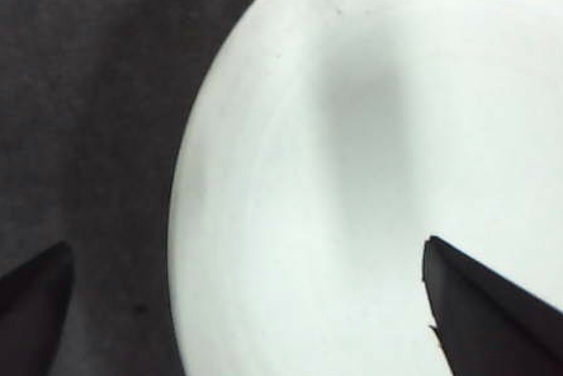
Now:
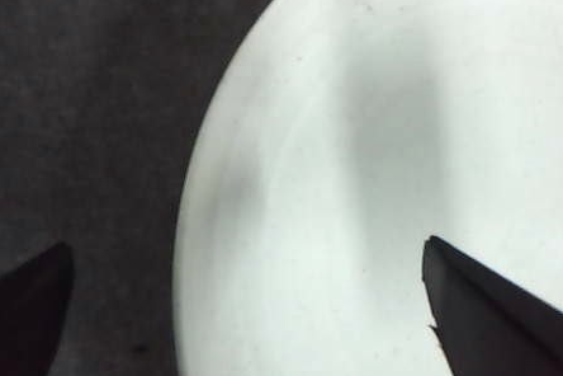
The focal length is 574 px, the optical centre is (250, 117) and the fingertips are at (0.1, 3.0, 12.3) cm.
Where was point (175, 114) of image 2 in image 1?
[170, 104]
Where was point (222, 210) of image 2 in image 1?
[211, 187]
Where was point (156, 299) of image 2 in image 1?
[155, 264]
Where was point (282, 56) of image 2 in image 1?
[262, 52]
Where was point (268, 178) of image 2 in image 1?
[251, 159]
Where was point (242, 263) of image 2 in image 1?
[229, 234]
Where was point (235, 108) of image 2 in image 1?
[221, 97]
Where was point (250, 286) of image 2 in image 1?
[236, 254]
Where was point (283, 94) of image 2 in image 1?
[264, 85]
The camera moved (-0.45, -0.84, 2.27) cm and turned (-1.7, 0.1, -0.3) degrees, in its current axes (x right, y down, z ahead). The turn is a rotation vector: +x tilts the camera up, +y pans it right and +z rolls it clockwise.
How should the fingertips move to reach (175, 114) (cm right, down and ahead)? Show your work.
In image 1: (170, 104)
Lens distortion: small
Without the rotation = (170, 104) rotated by (1.7, -0.1, 0.3) degrees = (169, 87)
Shift in y = 87 - 114 = -27 px
Pixels from centre = 87 - 117 = -30 px
Depth = (focal length * move down - pixels from centre * move ahead) / shift = (574 * (-0.84) - (-30) * 2.27) / (-27) = (-482.16 - (-68.1)) / (-27) = -414.06 / (-27) = 15.3 cm
Right of the camera = (x - centre x) * depth / focal length = (175 - 250) * 15.3 / 574 = -2.0 cm
Down from the camera = (y - centre y) * depth / focal length = (114 - 117) * 15.3 / 574 = -0.1 cm
From the fingertips = (right, down, depth) - fingertips = (-2.0, -0.1, 15.3) - (0.1, 3.0, 12.3) = (-2.1, -3.1, 3.0) cm
Between the fingers? no
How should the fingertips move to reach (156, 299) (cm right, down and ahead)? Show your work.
In image 1: (155, 264)
Lens distortion: small
Without the rotation = (155, 264) rotated by (1.7, -0.1, 0.3) degrees = (154, 246)
Shift in y = 246 - 299 = -53 px
Pixels from centre = 246 - 117 = 129 px
Depth = (focal length * move down - pixels from centre * move ahead) / shift = (574 * (-0.84) - 129 * 2.27) / (-53) = (-482.16 - 292.83) / (-53) = -774.99 / (-53) = 14.6 cm
Right of the camera = (x - centre x) * depth / focal length = (156 - 250) * 14.6 / 574 = -2.4 cm
Down from the camera = (y - centre y) * depth / focal length = (299 - 117) * 14.6 / 574 = 4.6 cm
From the fingertips = (right, down, depth) - fingertips = (-2.4, 4.6, 14.6) - (0.1, 3.0, 12.3) = (-2.5, 1.6, 2.3) cm
Between the fingers? no
